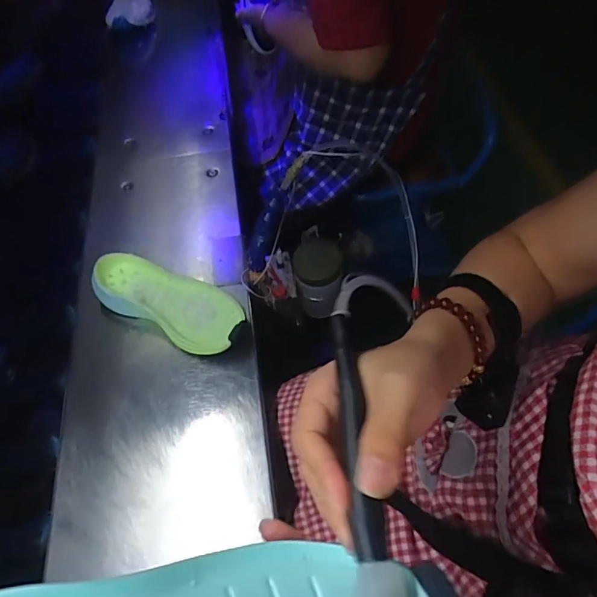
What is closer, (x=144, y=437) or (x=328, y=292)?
(x=144, y=437)

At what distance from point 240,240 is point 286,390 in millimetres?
231

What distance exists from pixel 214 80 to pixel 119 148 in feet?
0.93

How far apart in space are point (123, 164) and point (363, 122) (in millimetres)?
435

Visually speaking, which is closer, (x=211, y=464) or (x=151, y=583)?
(x=151, y=583)

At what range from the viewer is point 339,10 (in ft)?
1.95

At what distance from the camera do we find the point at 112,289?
59.9 centimetres

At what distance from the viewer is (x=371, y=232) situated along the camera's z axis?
1.22 m

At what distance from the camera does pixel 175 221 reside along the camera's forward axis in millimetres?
711

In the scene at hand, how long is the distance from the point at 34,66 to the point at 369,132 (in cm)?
71.3

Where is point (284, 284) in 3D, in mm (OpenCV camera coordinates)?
(-22, -22, 692)

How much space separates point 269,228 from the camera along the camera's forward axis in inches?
22.16

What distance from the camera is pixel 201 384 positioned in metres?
0.56

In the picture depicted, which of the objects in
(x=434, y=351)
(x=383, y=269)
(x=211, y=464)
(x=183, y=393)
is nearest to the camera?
(x=434, y=351)

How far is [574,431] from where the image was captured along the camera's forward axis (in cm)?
32.2

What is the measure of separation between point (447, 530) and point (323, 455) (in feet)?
0.79

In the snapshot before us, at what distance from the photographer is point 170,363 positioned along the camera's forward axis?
22.63 inches

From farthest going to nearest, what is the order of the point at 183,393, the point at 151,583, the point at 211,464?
1. the point at 183,393
2. the point at 211,464
3. the point at 151,583

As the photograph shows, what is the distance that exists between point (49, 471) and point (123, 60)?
0.84 metres

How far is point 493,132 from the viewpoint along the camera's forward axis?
94.0 cm

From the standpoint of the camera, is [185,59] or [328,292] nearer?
[328,292]

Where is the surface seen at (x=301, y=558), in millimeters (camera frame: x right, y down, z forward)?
(2, 123, 213)

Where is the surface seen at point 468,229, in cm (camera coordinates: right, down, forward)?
(46.6, -18.9, 123.6)
